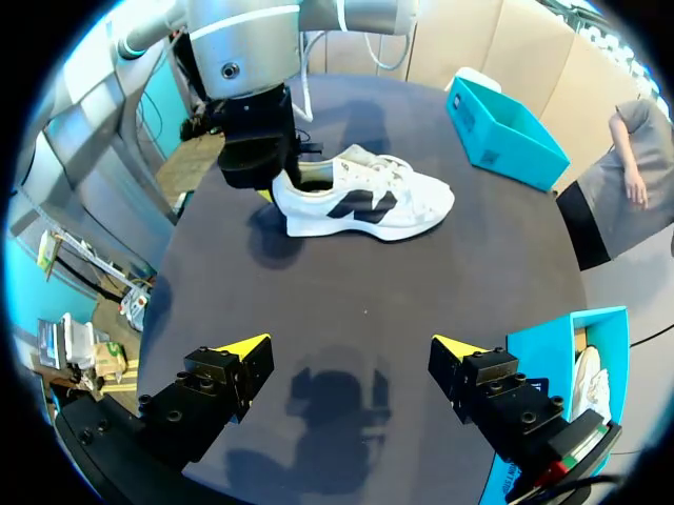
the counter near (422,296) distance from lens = 0.318 metres
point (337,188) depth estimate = 0.290 metres
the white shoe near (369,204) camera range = 0.306 metres
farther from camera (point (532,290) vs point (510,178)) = Point (510,178)
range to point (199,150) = 1.638 metres
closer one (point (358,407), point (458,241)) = Point (358,407)
